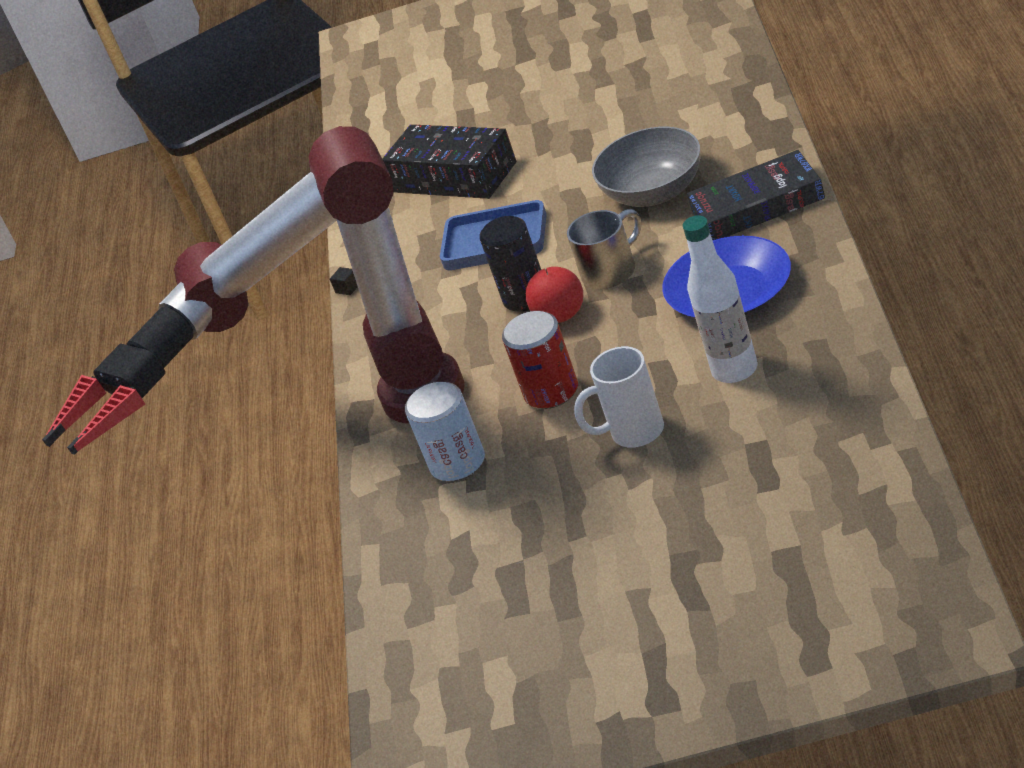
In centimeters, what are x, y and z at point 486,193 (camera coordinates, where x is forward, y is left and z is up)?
(294.5, 3.8, 28.5)

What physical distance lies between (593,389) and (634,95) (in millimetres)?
808

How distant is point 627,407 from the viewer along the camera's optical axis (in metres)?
2.395

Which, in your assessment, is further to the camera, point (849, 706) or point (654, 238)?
point (654, 238)

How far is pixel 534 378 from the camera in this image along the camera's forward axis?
2.503m

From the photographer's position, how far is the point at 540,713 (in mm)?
2149

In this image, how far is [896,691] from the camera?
2036 mm

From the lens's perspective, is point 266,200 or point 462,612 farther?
point 266,200

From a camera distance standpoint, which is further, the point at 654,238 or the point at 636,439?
the point at 654,238

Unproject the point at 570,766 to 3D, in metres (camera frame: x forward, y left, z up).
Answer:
(2.082, -0.062, -0.405)

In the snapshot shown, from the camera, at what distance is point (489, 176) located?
9.657 feet

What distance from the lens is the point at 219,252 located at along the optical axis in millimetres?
2588

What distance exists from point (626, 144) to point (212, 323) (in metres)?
0.674

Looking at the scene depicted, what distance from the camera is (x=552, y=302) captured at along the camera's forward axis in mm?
2624

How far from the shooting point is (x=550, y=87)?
314.7cm

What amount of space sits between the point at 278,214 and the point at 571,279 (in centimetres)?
41.3

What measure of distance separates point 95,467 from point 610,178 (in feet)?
5.101
